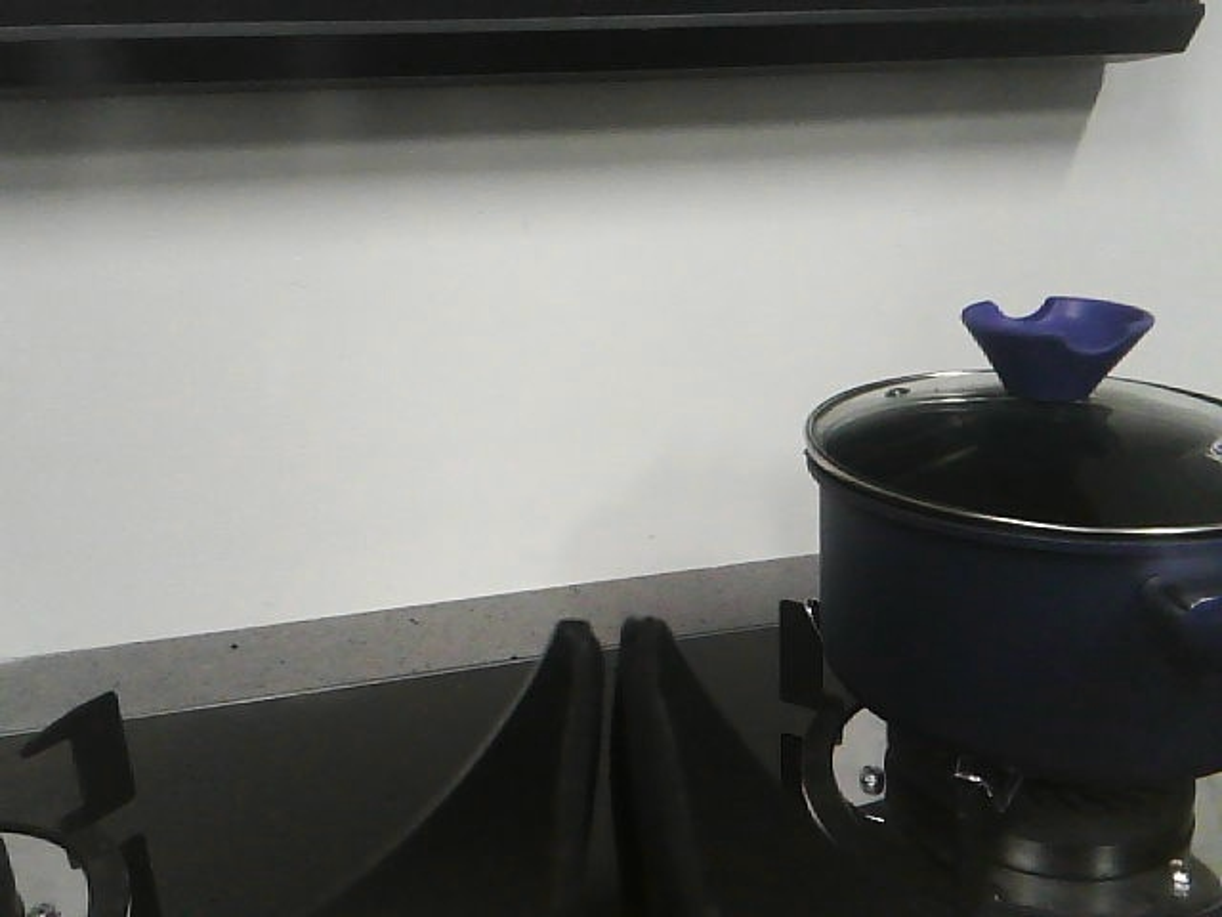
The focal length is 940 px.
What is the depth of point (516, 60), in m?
0.464
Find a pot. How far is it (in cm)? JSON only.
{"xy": [1020, 514], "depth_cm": 27.8}
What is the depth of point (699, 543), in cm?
61.6
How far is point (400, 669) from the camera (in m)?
0.511
